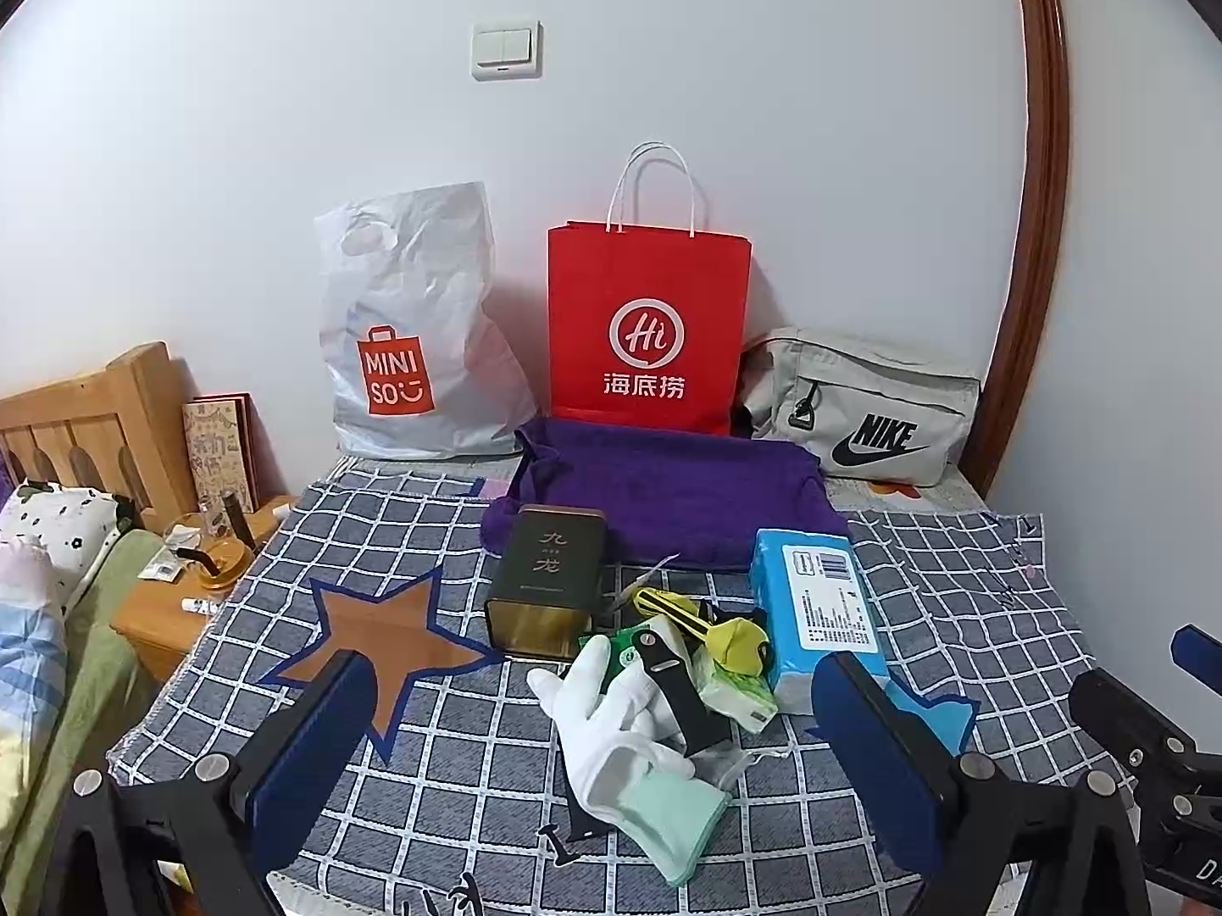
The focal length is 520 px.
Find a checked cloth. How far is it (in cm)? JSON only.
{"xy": [452, 732], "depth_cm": 32.9}
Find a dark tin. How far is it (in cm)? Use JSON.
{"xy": [550, 575], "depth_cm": 38.3}
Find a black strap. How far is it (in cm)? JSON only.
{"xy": [677, 690], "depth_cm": 30.8}
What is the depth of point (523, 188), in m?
0.583
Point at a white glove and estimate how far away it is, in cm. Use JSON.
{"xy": [613, 724], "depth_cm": 29.0}
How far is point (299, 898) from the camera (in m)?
0.210
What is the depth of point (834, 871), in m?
0.247
